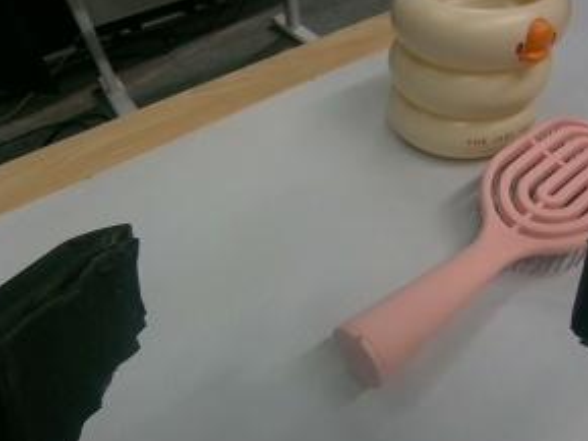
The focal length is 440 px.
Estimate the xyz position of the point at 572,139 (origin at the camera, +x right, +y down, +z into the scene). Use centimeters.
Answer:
(16.4, -4.8, 25.1)

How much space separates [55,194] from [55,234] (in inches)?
1.69

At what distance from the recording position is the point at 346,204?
0.922 ft

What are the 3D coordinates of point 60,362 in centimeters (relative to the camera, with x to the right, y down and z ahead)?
(-3.5, 2.1, 6.7)

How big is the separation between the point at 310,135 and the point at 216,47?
167.5cm

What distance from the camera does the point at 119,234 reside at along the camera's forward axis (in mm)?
83

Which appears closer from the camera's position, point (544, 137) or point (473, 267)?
point (473, 267)

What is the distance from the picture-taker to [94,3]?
56.58 inches

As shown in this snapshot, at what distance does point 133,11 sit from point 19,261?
4.863 ft

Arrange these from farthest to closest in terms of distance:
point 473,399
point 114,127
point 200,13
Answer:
1. point 200,13
2. point 114,127
3. point 473,399

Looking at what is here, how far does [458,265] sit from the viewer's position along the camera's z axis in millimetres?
206

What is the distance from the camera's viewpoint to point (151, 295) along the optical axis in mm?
250

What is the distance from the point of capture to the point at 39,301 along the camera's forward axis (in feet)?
0.215

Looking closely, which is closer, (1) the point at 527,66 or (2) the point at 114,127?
(1) the point at 527,66

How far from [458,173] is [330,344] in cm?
14.8

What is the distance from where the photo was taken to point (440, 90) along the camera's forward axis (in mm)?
262

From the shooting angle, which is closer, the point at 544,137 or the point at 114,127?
the point at 544,137

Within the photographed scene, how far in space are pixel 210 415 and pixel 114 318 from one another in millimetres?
141

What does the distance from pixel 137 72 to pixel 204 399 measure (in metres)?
1.798

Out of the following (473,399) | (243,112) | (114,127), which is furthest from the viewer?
(114,127)

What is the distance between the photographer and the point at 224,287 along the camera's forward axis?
24.8cm

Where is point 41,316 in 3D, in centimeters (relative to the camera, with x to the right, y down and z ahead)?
(-3.5, 1.3, 6.3)

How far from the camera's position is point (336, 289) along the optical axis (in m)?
0.239
